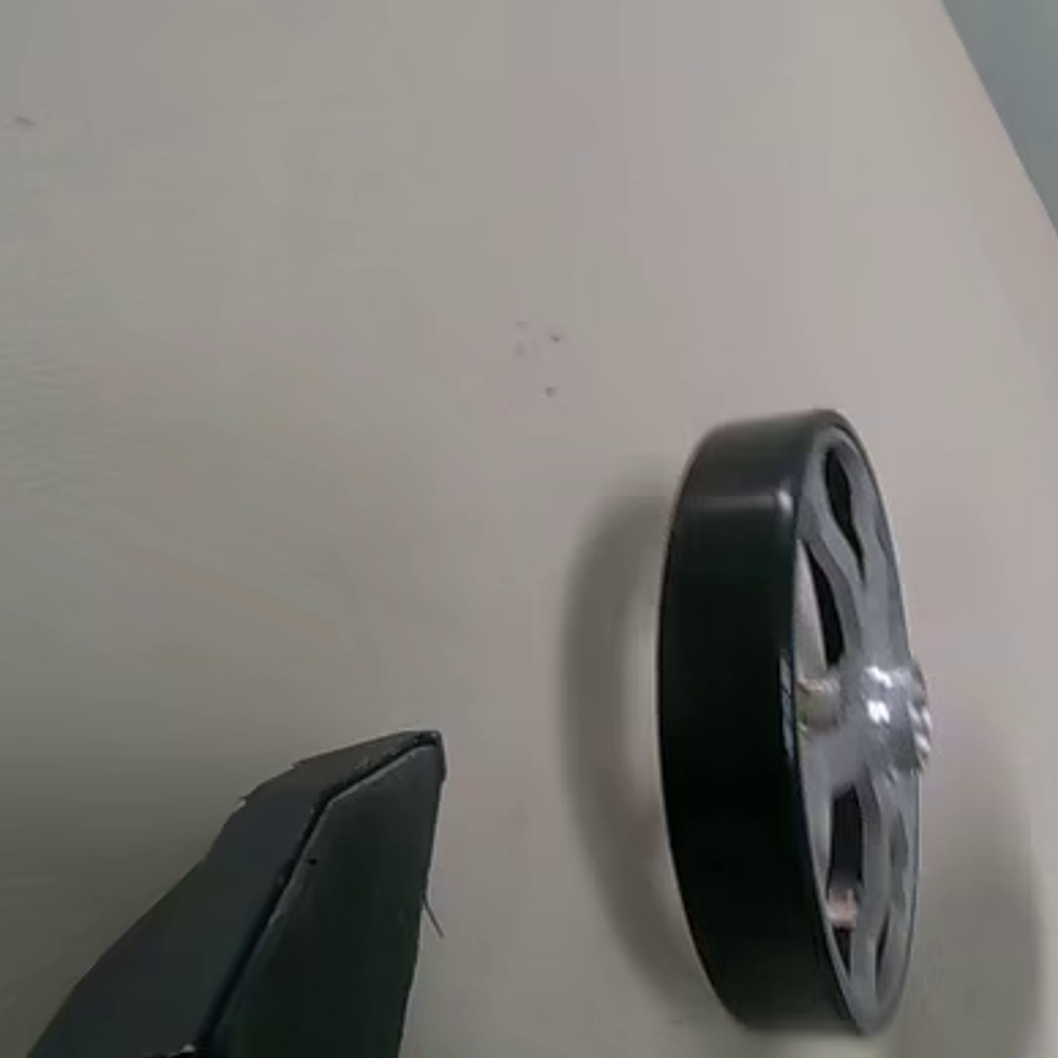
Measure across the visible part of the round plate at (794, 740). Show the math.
Real size ≈ 7.8 cm
Edges: (794, 418), (794, 1026)
Size in the image = 1026 - 418 = 608 px
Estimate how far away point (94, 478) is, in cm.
9.2
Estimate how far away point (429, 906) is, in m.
0.107
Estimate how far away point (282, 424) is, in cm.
11.0
